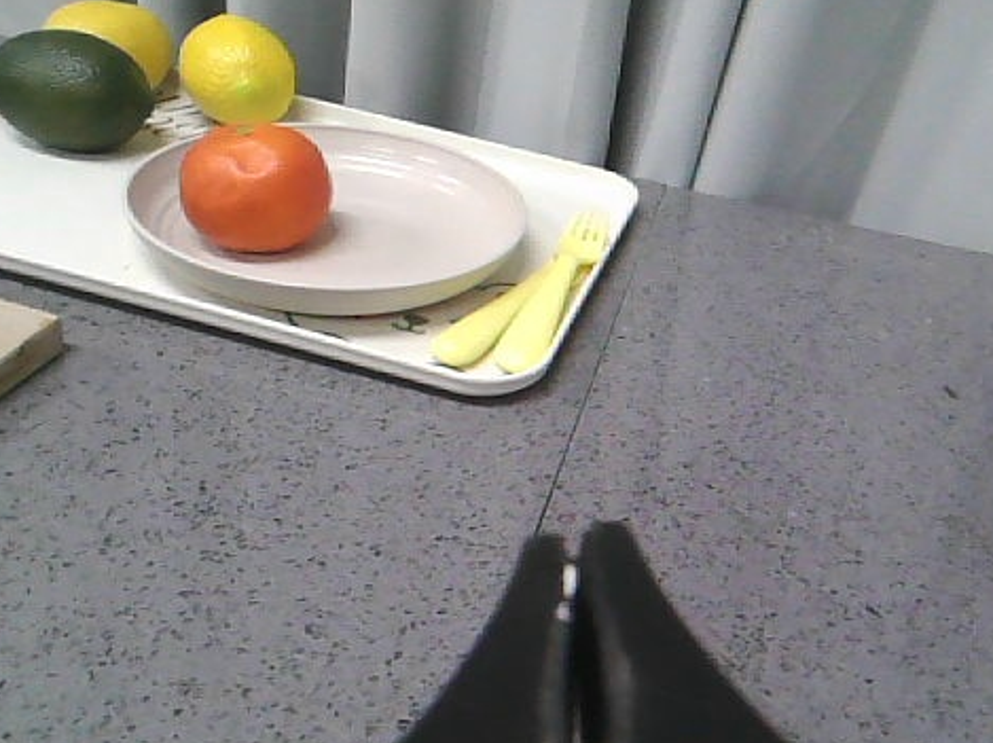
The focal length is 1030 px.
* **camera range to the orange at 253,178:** 49.4 cm
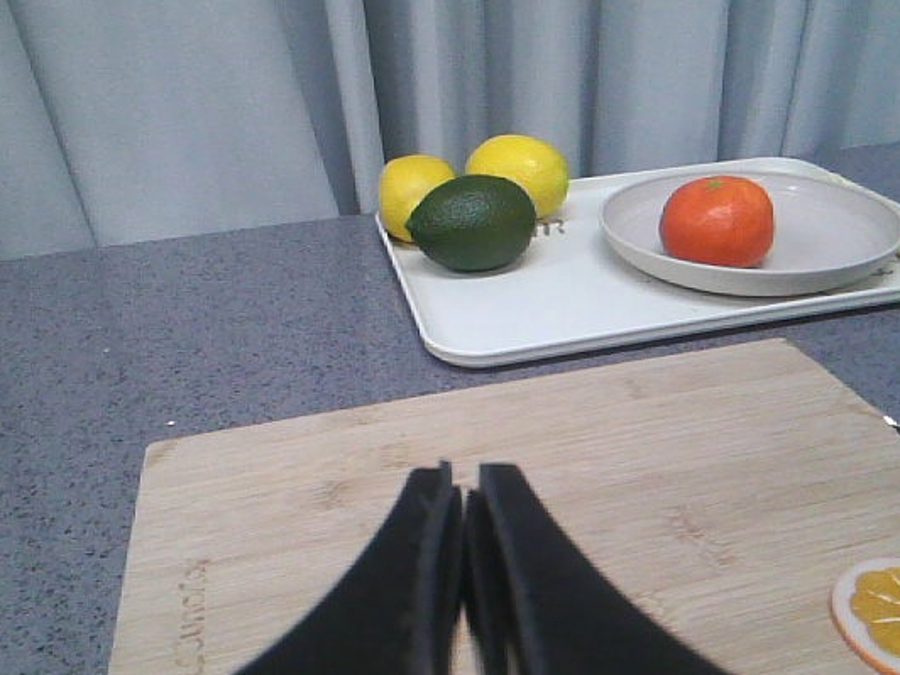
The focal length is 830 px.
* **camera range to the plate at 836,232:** 60.2 cm
